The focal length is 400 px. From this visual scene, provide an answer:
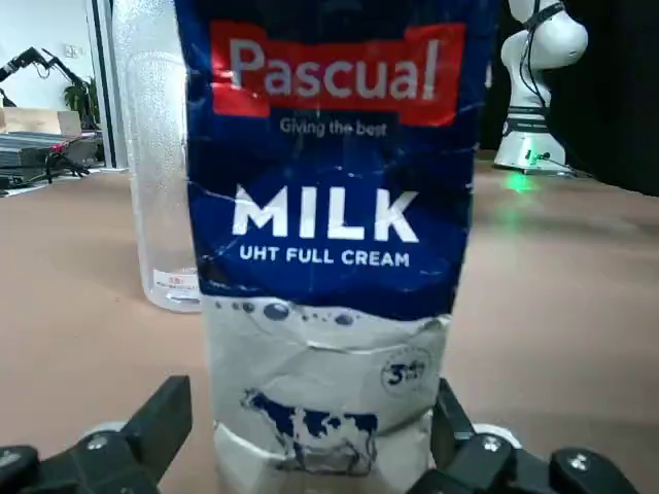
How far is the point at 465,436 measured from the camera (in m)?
0.103

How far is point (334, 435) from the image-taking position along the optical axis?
4.28 inches

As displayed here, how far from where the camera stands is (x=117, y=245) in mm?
437

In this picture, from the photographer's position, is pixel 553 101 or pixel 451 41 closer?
pixel 451 41

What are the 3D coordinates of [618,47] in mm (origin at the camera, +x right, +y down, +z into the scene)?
(764, -546, 1055)

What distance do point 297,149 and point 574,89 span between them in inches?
55.11

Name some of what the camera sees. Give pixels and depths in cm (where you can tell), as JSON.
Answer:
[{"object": "clear bottle", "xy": [160, 206]}, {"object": "milk", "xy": [324, 253], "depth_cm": 9.6}]

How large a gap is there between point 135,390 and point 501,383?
21.9cm

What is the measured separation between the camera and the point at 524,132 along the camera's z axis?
1166mm

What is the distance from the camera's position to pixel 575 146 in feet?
3.938

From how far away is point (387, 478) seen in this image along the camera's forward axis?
0.379 ft

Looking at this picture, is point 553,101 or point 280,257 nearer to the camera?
point 280,257

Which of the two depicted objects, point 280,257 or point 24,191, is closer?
point 280,257

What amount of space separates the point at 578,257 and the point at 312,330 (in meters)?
0.484

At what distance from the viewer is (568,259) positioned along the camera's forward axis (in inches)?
18.43

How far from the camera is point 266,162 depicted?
93 mm

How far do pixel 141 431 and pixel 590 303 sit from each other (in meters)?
0.386

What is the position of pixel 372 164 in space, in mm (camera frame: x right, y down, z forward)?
(9, -20, 92)
